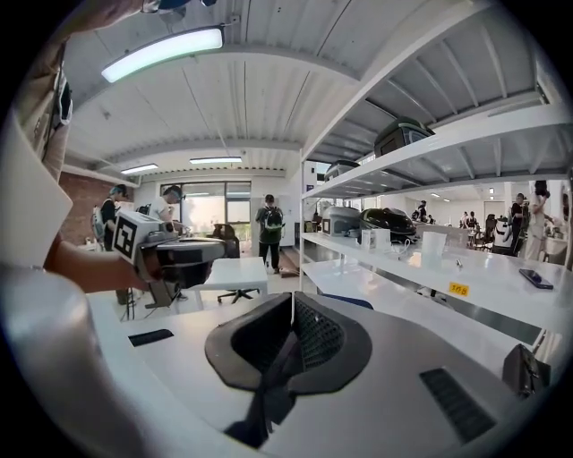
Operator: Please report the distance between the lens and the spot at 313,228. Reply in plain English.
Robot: I'd estimate 459 cm.
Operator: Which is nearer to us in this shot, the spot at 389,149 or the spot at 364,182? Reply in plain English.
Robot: It looks like the spot at 389,149 is nearer.
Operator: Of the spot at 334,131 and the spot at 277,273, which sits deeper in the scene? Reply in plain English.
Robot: The spot at 277,273 is the farther one.
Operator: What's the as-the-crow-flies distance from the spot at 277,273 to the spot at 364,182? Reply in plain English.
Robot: Somewhere around 263 cm.
